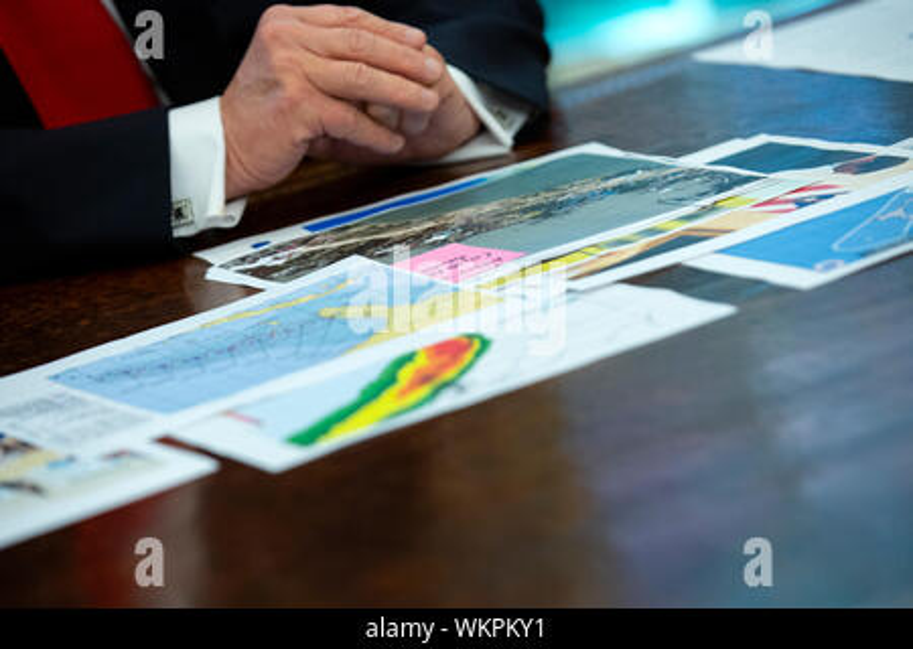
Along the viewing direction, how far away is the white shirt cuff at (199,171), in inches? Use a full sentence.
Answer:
From where the picture was taken, the white shirt cuff at (199,171) is about 47.2in away.
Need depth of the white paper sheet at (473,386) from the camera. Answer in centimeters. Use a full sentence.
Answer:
The range from the camera to the white paper sheet at (473,386) is 85.2cm.
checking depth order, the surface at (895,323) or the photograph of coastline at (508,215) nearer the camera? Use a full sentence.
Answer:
Of the two, the surface at (895,323) and the photograph of coastline at (508,215), the one nearest the camera is the surface at (895,323).
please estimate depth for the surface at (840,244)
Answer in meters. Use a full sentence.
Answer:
The surface at (840,244) has a depth from the camera of 0.929m.
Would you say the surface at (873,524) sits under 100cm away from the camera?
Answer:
yes
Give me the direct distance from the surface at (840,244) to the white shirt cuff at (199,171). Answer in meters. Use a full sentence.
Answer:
The 3D distance between the surface at (840,244) and the white shirt cuff at (199,171) comes to 0.448m.
